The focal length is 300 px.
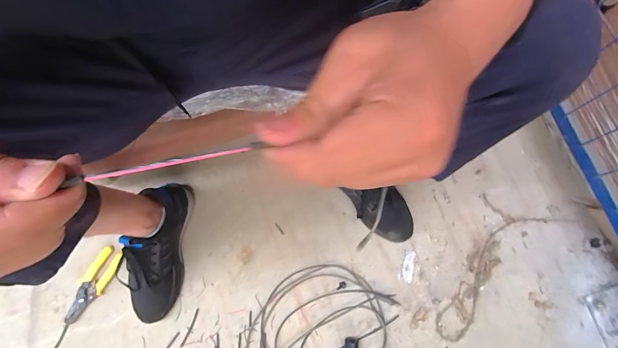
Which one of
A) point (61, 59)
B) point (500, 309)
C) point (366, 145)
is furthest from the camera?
point (500, 309)

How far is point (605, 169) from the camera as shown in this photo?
0.681 metres

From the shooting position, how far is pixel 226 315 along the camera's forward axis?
0.639 metres

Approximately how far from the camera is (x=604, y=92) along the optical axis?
0.638m

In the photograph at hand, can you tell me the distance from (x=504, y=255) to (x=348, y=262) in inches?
13.92

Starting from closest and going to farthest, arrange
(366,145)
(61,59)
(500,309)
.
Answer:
1. (366,145)
2. (61,59)
3. (500,309)

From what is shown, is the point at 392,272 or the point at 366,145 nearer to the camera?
the point at 366,145

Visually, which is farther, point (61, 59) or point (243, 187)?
point (243, 187)

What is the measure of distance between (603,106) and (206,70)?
81.4 cm

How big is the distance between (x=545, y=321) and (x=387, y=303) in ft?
1.115

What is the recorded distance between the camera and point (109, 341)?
0.624 m

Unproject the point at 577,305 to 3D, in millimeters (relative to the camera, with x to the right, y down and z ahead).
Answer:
(577, 282, 652)

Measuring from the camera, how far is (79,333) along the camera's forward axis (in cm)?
63.3

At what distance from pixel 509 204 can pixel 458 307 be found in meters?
0.267

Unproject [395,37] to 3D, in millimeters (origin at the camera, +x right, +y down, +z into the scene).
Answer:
(36, -57, 128)

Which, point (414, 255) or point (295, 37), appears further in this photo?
point (414, 255)

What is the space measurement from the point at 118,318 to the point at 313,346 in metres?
0.416

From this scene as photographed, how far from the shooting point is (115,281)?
65.6 centimetres

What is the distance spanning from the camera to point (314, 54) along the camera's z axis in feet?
1.237

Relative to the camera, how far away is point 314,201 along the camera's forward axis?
0.703 m

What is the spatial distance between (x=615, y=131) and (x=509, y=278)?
0.382 meters

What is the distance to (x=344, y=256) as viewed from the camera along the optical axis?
67.1 centimetres

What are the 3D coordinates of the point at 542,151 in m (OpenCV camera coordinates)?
(0.590, -0.057, 0.772)
